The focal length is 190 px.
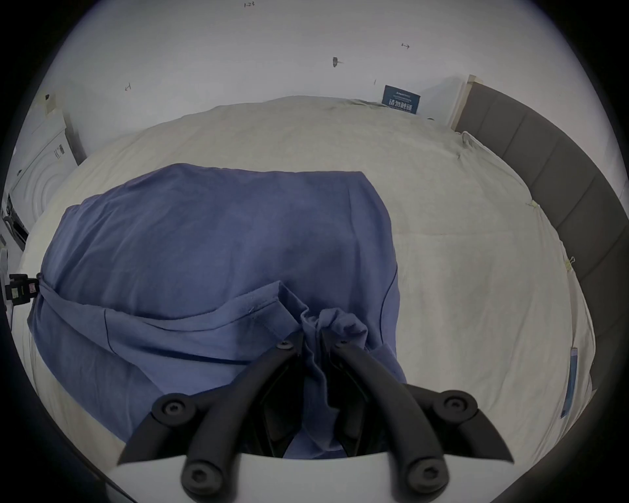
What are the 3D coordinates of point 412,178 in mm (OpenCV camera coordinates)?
(142, -106, 233)

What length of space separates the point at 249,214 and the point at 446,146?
1.643 feet

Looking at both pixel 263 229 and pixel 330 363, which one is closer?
pixel 330 363

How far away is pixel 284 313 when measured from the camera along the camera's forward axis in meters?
0.116

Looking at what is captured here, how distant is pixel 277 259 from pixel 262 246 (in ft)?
0.054

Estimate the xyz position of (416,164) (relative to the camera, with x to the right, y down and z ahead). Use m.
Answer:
(0.173, -0.148, 0.263)

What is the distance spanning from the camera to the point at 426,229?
178 millimetres

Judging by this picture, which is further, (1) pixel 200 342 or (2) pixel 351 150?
(2) pixel 351 150

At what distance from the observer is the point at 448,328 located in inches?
4.78

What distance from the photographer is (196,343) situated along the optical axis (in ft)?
0.332

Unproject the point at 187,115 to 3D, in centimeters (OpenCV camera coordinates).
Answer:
(-51.2, -55.1, 49.9)

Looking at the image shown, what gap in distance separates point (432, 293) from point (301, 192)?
5.93 inches

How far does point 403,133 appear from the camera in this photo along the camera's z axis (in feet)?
1.187

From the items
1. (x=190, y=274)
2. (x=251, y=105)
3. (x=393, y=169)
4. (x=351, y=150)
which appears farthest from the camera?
(x=251, y=105)

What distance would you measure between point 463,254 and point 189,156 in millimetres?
423

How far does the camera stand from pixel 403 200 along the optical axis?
7.91 inches

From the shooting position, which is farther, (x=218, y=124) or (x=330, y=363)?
(x=218, y=124)

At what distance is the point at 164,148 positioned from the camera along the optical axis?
10.99 inches

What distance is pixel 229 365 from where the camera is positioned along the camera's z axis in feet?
0.317

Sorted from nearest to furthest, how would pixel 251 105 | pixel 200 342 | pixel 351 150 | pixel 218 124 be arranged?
pixel 200 342 < pixel 351 150 < pixel 218 124 < pixel 251 105

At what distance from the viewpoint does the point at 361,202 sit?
0.538 ft

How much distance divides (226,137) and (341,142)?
21.6 centimetres

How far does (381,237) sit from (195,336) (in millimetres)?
160
